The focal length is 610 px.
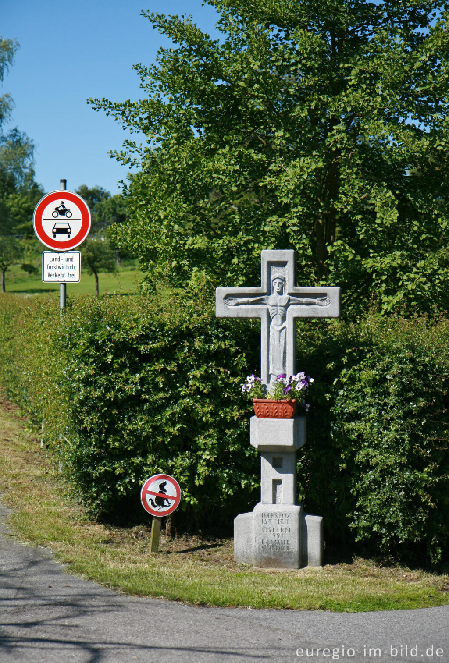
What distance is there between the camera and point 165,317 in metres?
6.18

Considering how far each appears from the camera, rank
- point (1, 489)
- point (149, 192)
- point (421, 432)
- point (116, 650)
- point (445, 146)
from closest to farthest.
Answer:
point (116, 650)
point (421, 432)
point (1, 489)
point (445, 146)
point (149, 192)

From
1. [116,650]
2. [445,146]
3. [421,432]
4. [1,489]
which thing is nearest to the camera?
[116,650]

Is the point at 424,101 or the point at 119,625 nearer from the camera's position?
the point at 119,625

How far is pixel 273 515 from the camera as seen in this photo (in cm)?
575

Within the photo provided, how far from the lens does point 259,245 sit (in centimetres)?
902

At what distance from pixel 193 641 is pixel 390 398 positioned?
289 centimetres

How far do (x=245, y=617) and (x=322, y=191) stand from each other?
24.2 ft

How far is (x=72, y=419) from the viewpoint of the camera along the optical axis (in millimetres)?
6250

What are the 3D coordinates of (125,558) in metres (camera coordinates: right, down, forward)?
(-0.90, 2.06, 5.53)

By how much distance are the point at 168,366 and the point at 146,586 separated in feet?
7.06

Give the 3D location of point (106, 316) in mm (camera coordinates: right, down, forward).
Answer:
(-1218, -154, 6301)

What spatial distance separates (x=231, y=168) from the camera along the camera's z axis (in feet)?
30.0

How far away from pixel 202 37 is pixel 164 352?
6033mm

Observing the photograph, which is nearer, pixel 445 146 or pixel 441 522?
pixel 441 522

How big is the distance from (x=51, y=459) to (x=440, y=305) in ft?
19.5

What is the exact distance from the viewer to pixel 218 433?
6164 millimetres

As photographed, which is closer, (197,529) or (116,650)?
(116,650)

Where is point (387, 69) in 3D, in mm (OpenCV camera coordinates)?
(2263, -3636, 8461)

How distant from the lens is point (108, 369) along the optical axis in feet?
20.3

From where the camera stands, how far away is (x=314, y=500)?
6125mm

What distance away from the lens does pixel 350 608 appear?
4.60 m

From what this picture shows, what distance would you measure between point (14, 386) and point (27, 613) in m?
8.53
